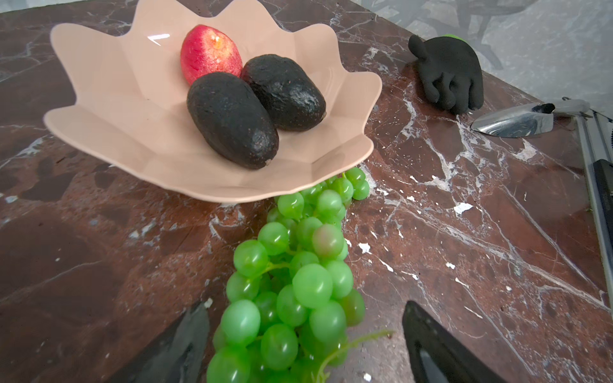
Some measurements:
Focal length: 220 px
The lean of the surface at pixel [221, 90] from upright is 79 deg.
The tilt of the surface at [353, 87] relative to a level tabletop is 50 deg.
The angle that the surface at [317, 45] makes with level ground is 51 deg.
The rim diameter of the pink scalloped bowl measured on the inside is 0.236 metres.
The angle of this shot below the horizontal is 54 deg.
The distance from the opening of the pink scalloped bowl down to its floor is 0.060 metres.
